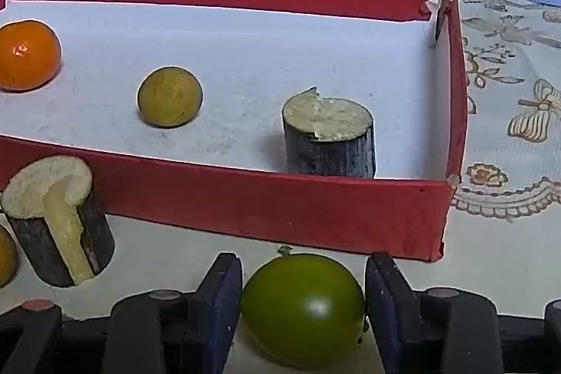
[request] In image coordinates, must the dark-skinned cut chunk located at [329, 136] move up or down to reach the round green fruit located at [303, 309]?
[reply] down
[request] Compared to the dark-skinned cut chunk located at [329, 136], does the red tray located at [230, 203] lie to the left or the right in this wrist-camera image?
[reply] left
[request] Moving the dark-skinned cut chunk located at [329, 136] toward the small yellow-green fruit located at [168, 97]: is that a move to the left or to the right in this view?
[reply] left
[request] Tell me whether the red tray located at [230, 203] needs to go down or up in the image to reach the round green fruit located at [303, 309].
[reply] down
